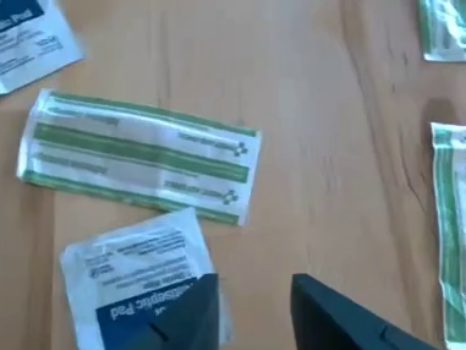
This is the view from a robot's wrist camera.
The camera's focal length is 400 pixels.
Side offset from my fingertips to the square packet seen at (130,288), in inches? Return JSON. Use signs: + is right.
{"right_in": -1.7}
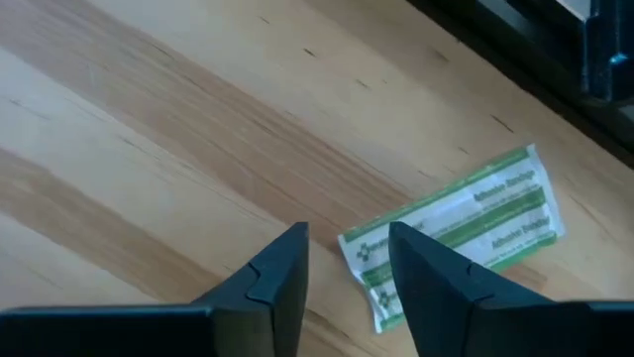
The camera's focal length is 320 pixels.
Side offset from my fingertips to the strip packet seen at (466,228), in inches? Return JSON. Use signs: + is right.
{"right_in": 1.8}
